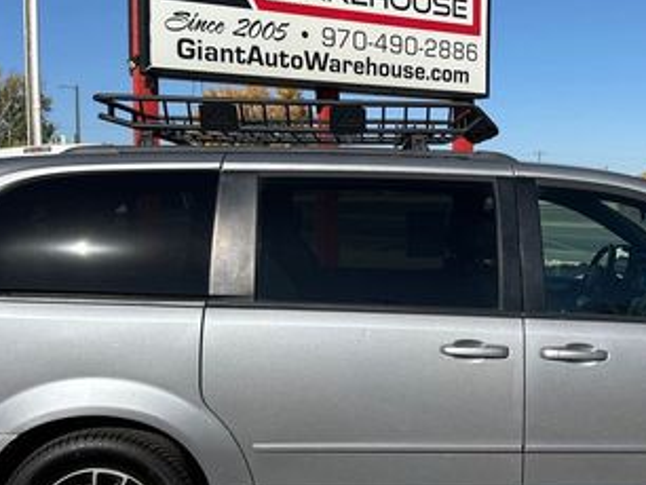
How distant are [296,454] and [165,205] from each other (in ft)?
3.51

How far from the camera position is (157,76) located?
853cm

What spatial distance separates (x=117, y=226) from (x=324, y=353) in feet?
3.07

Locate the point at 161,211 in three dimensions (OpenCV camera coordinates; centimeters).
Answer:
(-61, -12, 398)

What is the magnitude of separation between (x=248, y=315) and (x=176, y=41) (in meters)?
5.06

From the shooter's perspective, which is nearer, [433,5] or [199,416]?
[199,416]

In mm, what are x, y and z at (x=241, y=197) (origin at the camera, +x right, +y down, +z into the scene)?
(-306, -174, 3951)

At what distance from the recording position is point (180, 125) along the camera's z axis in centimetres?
502

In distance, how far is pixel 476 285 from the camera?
3.84m

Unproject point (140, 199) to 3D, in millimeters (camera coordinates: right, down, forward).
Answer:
(-690, -165, 3984)

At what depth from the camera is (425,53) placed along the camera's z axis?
9.47m

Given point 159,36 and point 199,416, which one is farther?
point 159,36

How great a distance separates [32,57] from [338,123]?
1813cm

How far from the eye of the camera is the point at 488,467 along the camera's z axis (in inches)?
148

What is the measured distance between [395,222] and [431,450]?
90 centimetres

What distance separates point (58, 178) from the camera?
13.2 feet

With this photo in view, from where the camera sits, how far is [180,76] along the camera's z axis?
8533mm

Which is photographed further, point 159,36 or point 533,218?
point 159,36

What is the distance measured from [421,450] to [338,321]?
571mm

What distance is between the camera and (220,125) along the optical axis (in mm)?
4953

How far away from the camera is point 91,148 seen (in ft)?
14.1
